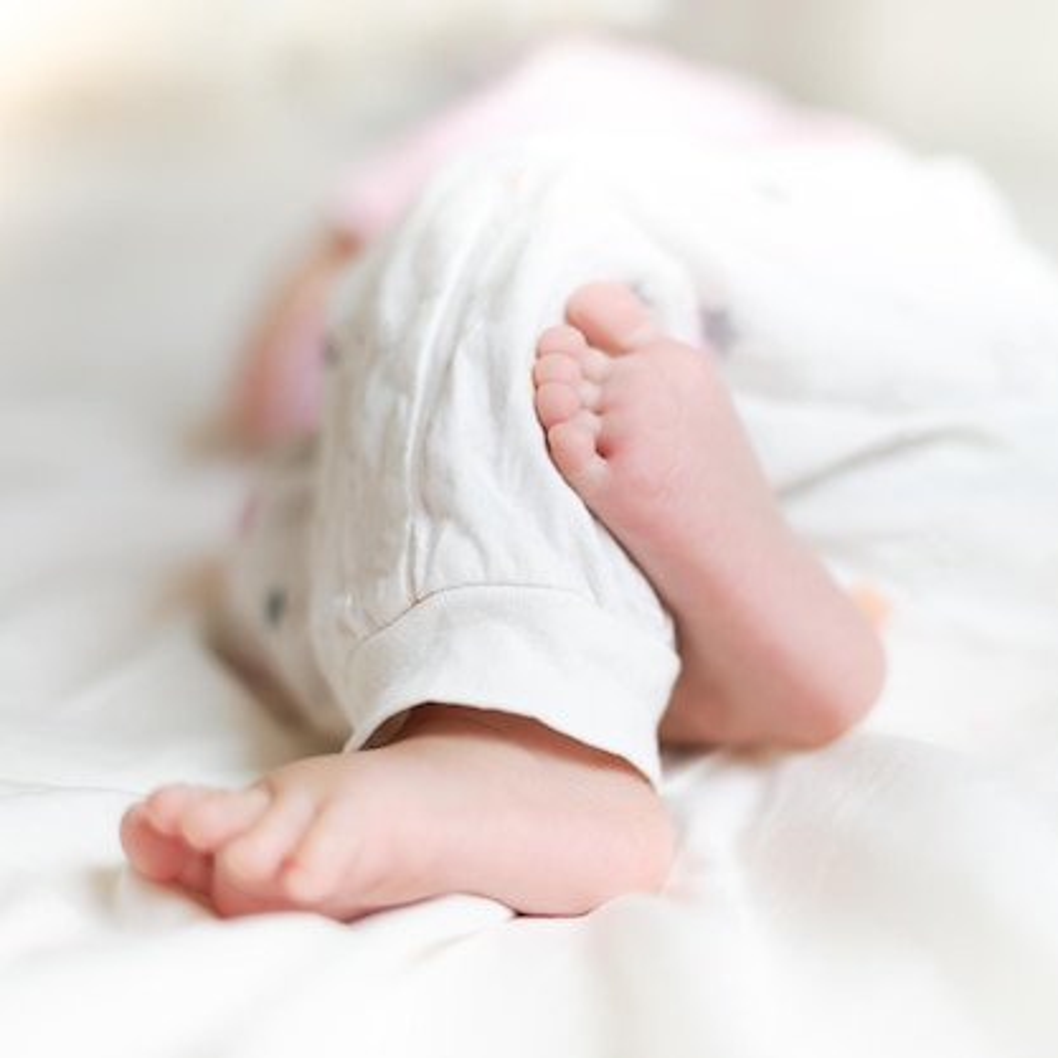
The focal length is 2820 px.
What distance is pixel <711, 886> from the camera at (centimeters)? 46.4 cm.
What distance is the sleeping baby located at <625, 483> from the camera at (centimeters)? 46.7 cm.
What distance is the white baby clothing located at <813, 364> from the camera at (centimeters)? 53.8 cm.
